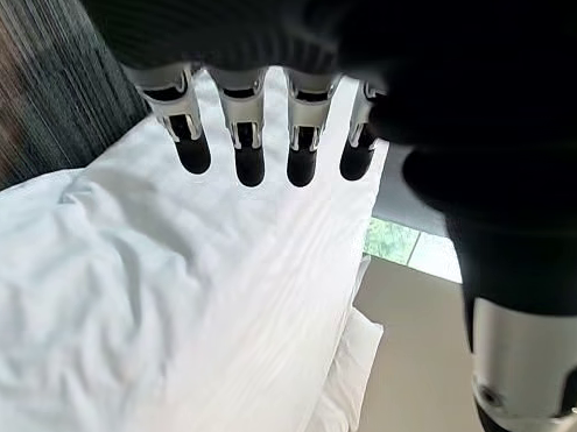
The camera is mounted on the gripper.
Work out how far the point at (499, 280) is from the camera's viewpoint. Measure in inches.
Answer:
2.3 in
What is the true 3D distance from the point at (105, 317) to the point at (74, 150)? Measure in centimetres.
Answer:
46.9 cm
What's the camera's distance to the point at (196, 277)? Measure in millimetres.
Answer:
334 mm
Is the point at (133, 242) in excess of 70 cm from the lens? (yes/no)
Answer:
no
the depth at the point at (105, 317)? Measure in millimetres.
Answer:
294 mm
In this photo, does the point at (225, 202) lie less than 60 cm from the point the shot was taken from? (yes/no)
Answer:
yes
